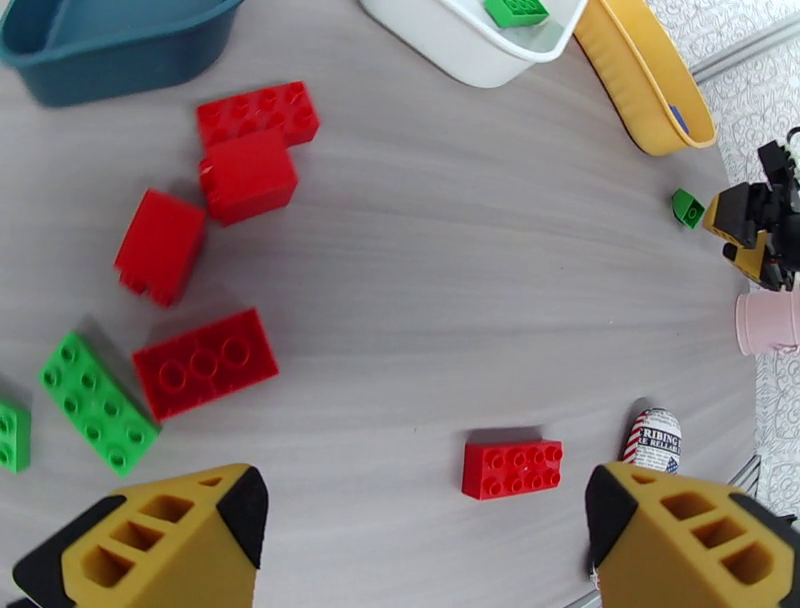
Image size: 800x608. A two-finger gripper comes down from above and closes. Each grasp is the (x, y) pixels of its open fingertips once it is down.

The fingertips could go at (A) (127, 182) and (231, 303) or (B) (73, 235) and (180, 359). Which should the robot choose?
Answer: A

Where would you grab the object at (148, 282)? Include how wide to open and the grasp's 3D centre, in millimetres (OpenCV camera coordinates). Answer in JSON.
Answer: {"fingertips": [[116, 237], [213, 277]], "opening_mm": 56, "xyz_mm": [-118, -18, 172]}

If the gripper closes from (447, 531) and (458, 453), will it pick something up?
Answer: No

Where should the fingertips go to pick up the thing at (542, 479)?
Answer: [[505, 506], [513, 424]]

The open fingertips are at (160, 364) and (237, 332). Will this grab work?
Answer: No

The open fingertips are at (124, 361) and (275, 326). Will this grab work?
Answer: Yes

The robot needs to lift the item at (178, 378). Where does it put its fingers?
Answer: [[119, 355], [293, 376]]

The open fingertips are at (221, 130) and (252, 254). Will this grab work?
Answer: Yes

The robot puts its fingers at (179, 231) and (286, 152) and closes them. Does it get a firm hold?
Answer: No

